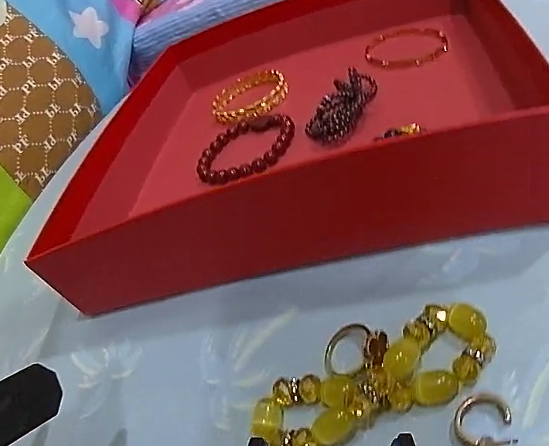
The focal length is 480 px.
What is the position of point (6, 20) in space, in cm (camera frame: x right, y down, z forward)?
(-28.4, -23.2, 42.2)

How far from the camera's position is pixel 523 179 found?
14.6 centimetres

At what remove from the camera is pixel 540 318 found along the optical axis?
0.446 ft

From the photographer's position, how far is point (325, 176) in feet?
0.521

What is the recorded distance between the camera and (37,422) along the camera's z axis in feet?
0.432

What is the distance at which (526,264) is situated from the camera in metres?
0.152

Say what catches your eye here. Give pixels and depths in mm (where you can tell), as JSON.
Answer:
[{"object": "gold hoop earring", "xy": [482, 424]}, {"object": "ring", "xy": [346, 347]}, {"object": "yellow bead bracelet", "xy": [373, 384]}, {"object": "red tray", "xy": [327, 233], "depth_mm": 179}]

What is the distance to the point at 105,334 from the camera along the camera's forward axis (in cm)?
22.8

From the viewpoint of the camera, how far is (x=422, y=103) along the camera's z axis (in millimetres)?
248

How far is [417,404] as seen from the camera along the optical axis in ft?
0.441

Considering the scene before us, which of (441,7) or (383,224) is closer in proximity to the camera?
(383,224)

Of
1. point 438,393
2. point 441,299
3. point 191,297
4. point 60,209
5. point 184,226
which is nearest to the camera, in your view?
point 438,393

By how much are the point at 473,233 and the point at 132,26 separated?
55.1 cm

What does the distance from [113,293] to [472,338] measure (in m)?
0.164

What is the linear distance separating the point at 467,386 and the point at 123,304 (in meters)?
0.168

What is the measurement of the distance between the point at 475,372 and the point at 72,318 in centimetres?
21.5

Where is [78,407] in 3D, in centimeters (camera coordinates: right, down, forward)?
(-9.5, 8.1, 20.1)

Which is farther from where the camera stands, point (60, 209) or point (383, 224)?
point (60, 209)
